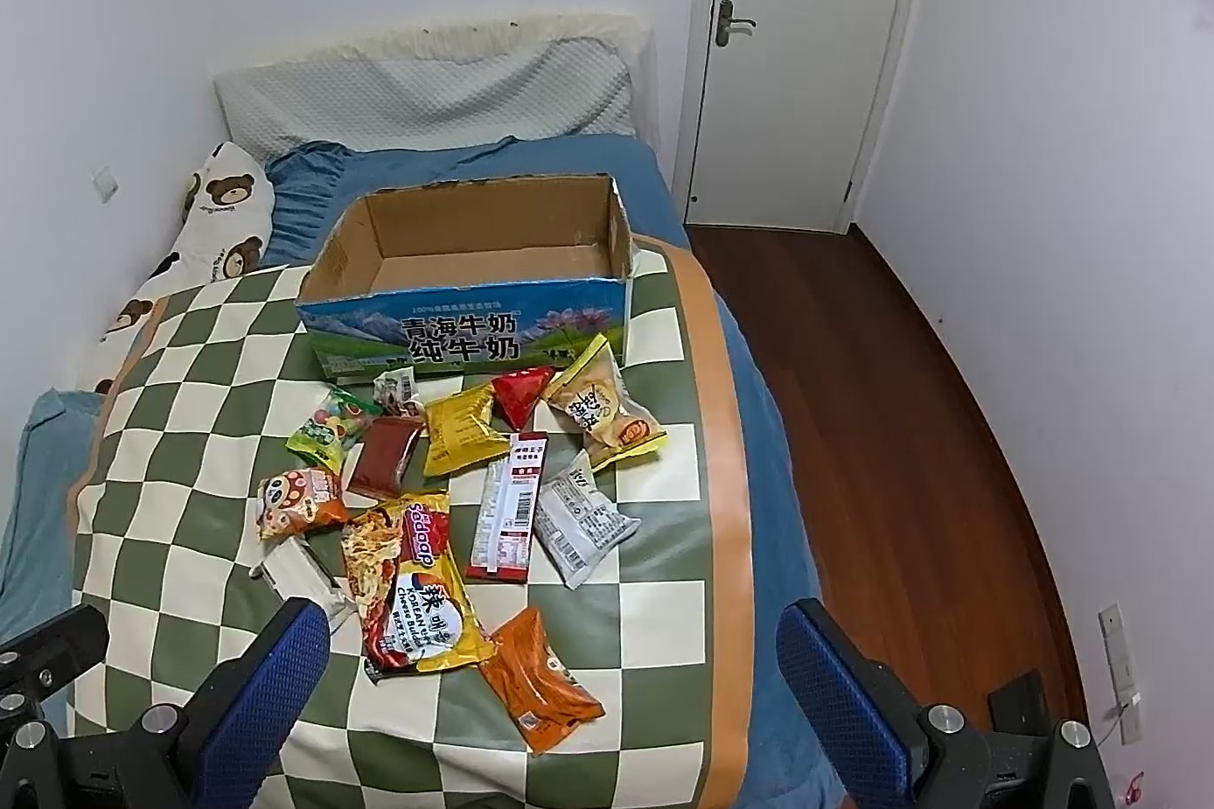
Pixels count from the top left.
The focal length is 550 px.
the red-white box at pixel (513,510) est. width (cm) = 4.8
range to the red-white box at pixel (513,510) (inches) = 18.3
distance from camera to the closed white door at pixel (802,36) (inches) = 52.6
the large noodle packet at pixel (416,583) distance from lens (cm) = 43.5
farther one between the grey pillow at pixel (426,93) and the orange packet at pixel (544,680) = grey pillow
